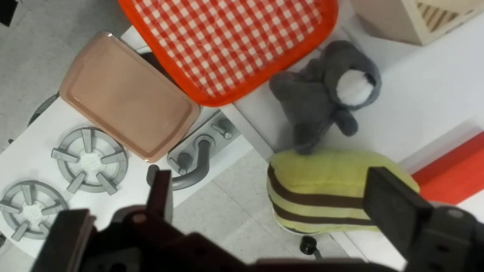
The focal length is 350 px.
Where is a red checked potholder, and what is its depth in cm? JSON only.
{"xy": [226, 28], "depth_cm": 21.3}
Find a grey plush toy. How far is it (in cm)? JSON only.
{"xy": [308, 100], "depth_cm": 20.4}
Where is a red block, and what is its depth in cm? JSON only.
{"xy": [467, 168], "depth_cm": 23.6}
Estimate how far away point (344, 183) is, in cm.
20.0
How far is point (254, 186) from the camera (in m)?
1.179
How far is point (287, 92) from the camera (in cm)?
20.8
